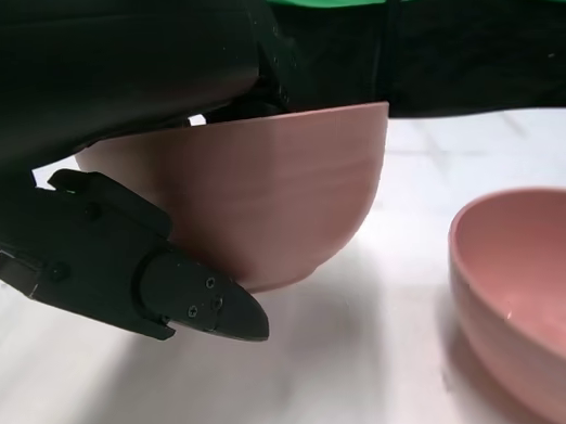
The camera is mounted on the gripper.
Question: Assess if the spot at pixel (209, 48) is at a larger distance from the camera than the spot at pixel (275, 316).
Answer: Nope

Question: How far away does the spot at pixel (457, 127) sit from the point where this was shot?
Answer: 45.3 cm from the camera.

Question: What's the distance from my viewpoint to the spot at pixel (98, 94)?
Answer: 6.1 cm from the camera.

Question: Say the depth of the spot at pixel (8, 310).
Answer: I'd say 20.7 cm.

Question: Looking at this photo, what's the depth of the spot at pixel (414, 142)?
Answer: Close to 42.1 cm.

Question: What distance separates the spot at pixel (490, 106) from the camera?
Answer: The camera is 78.6 cm from the spot at pixel (490, 106).

